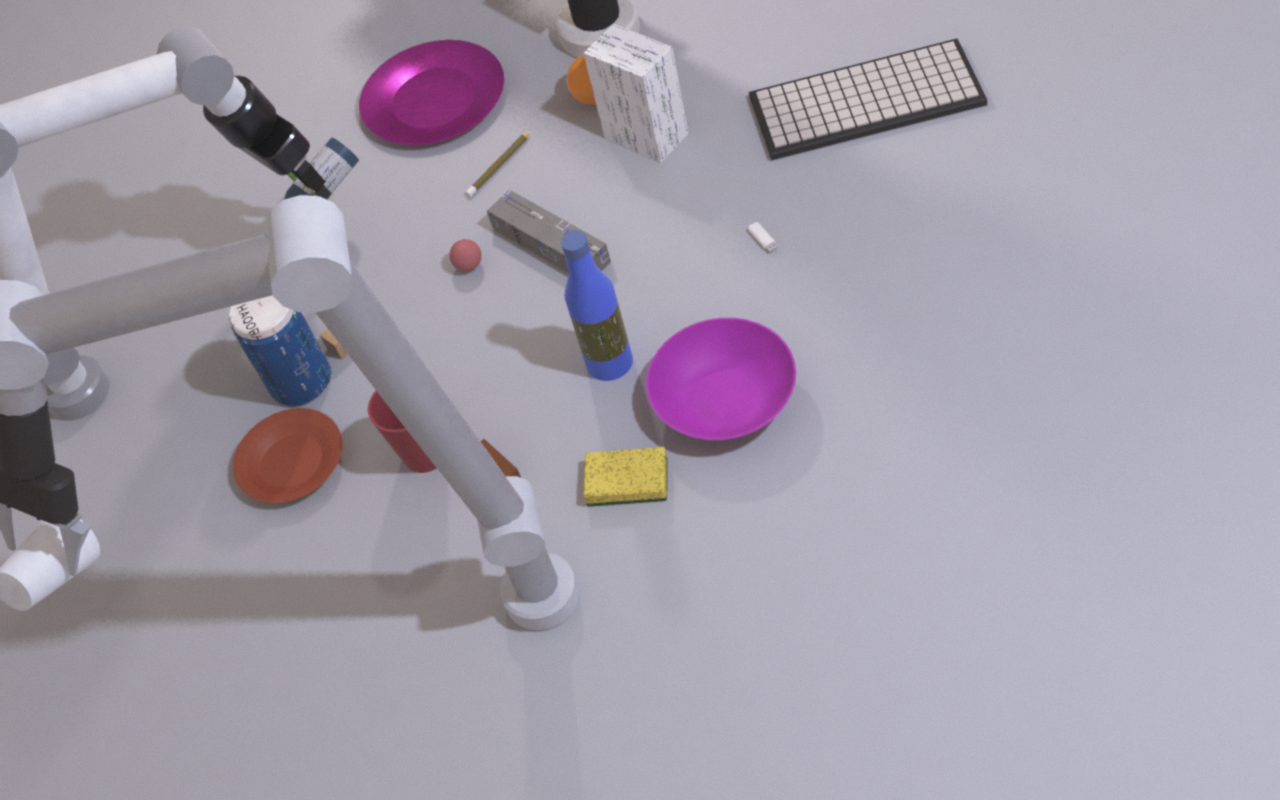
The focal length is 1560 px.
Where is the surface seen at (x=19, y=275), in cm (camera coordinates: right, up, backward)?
(-74.4, 14.9, -186.4)

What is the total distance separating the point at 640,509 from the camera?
71.55 inches

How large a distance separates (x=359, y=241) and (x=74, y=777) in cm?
79.9

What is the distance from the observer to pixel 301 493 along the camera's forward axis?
1889 millimetres

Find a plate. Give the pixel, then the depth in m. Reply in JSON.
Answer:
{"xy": [287, 455], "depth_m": 1.943}

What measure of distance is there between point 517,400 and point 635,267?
0.811 feet

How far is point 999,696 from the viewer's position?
161.3 centimetres

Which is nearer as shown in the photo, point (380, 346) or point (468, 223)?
point (380, 346)

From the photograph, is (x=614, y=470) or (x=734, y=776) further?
(x=614, y=470)

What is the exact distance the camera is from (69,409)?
2.019 meters

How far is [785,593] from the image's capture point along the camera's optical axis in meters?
1.723

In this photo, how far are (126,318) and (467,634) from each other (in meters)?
0.614

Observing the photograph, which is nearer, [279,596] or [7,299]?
[7,299]

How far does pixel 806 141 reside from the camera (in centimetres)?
209.9

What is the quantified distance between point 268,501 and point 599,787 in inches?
22.11

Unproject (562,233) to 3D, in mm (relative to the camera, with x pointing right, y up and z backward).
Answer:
(-102, 218, -2040)

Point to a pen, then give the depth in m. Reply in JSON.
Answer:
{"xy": [497, 164], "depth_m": 2.176}

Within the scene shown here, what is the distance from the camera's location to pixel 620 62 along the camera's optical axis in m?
2.033

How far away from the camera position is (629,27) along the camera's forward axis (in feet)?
7.427
